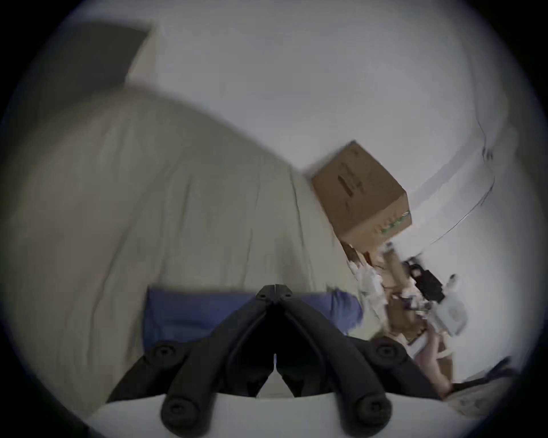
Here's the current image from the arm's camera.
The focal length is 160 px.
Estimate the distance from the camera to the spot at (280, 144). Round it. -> 102 cm.
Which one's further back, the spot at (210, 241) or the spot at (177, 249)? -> The spot at (210, 241).
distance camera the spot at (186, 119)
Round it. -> 53 cm.
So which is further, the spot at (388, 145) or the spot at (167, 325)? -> The spot at (388, 145).
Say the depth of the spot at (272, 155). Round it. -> 95 cm.
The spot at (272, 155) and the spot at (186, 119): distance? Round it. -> 55 cm.
